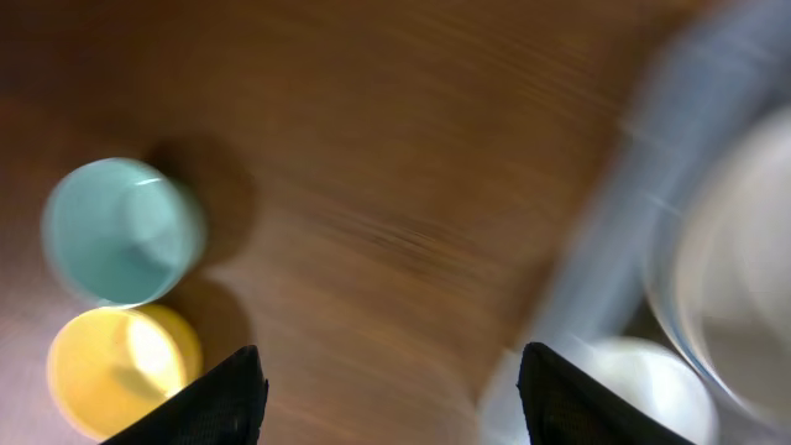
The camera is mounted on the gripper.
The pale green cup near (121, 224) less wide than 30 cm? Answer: Yep
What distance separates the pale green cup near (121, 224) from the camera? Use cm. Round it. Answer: 37 cm
